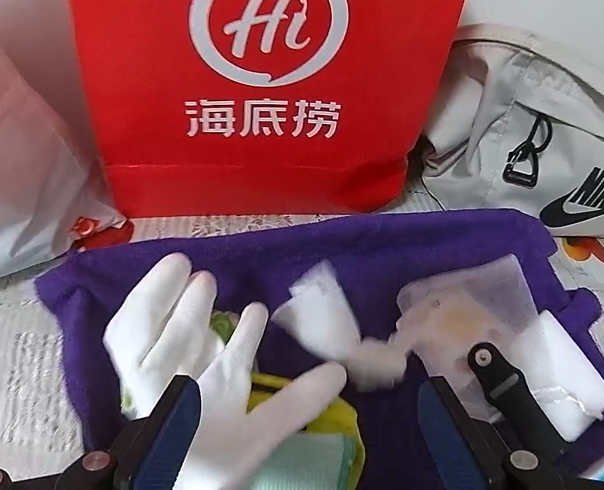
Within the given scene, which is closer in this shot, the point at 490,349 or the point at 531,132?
the point at 490,349

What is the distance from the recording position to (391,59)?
214 mm

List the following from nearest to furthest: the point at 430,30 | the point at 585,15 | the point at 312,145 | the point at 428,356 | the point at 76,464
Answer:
1. the point at 76,464
2. the point at 430,30
3. the point at 428,356
4. the point at 312,145
5. the point at 585,15

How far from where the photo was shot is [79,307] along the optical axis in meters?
0.194

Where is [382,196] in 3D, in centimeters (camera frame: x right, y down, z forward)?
(6.3, -3.9, 30.4)

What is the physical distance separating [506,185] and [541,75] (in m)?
0.099

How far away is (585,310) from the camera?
23.1cm

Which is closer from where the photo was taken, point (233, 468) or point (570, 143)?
point (233, 468)

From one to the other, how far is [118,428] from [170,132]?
0.179 meters

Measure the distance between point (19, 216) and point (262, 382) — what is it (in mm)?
189

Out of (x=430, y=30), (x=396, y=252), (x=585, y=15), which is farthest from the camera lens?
(x=585, y=15)

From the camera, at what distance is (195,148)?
248mm

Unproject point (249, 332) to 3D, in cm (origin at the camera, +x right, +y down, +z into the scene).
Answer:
(-2.4, 4.0, 17.3)

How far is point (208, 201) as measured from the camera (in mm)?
285

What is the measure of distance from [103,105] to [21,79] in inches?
2.54

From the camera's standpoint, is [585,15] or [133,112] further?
[585,15]

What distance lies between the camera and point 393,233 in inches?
10.68

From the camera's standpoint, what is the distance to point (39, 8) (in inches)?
8.79

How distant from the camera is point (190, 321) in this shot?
163mm

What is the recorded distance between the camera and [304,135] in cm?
25.0

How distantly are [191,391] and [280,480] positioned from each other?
0.070 meters

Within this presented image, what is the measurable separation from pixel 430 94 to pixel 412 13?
61mm

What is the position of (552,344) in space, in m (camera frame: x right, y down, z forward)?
(0.160, 0.060, 0.207)
